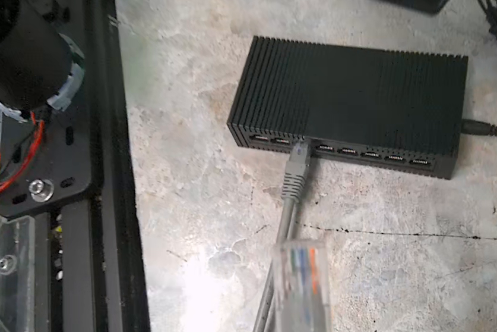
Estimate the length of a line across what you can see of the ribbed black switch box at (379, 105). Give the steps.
Real size ~ 13.7 cm
Opposite edges: (239, 83), (461, 118)
Apparent size = sqrt((461 - 239)**2 + (118 - 83)**2) = 225 px
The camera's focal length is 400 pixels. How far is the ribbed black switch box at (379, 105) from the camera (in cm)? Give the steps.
Depth = focal length * real size / apparent size = 400 * 13.7 / 225 = 24.4 cm
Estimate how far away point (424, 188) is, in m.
0.246
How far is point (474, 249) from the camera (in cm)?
22.9
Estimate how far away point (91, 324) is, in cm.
24.5
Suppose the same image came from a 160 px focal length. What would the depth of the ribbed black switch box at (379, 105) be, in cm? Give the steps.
Depth = focal length * real size / apparent size = 160 * 13.7 / 225 = 9.7 cm
